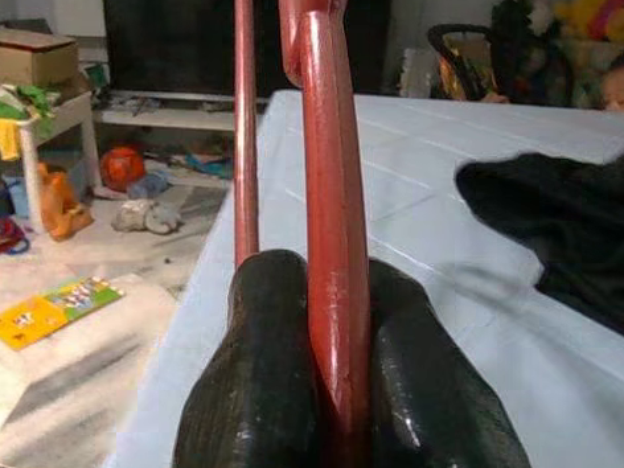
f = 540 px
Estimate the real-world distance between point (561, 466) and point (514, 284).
130 millimeters.

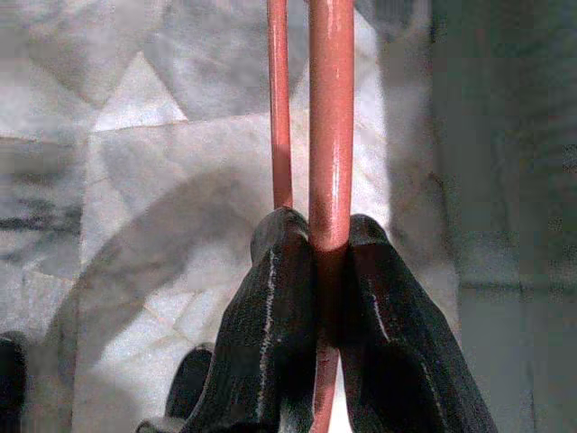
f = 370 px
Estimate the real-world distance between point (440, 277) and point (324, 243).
755 millimeters.

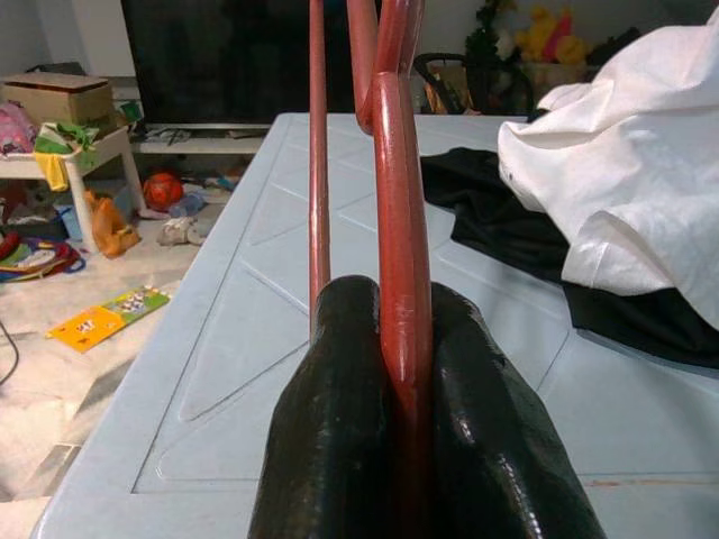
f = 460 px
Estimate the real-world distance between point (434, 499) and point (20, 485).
1205 millimeters.

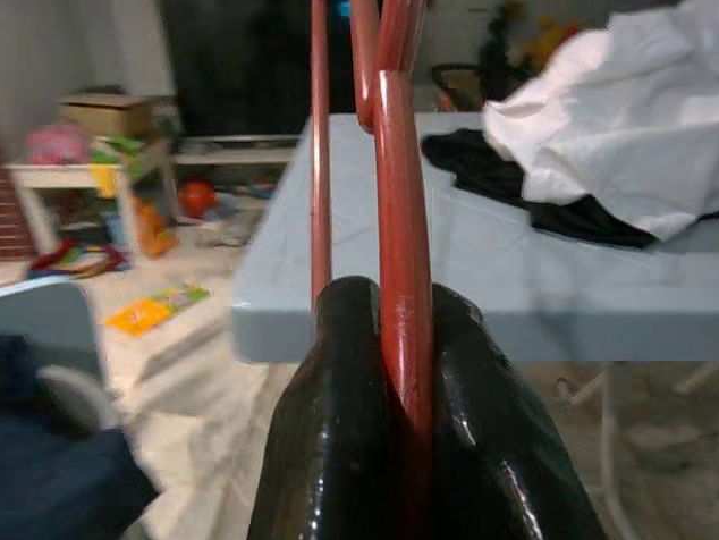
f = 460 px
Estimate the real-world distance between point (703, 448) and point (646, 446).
132 millimeters.

